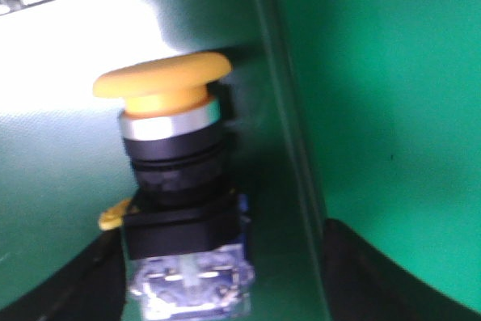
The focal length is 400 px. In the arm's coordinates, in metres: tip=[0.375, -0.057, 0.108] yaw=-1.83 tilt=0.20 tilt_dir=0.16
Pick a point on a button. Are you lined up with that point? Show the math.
Button: pixel (174, 196)
Going straight down, the gripper lands at: (230, 253)
Gap right in the picture ~ -0.016 m
Gap up in the picture ~ 0.017 m
Picture right, in the arm's axes = (cos(yaw), sin(yaw)) = (cos(-1.83), sin(-1.83)) = (-0.256, -0.967)
Picture up, in the arm's axes = (-sin(yaw), cos(yaw)) = (0.967, -0.256)
Move = gap right * picture right + gap up * picture up = -0.016 * (-0.256, -0.967) + 0.017 * (0.967, -0.256) = (0.021, 0.011) m
New position = tip + move = (0.375, -0.057) + (0.021, 0.011) = (0.396, -0.046) m
Distance to move = sqrt(0.021**2 + 0.011**2) = 0.024 m
Lined up (within 0.02 m)? 0.024 >= 0.02, so no
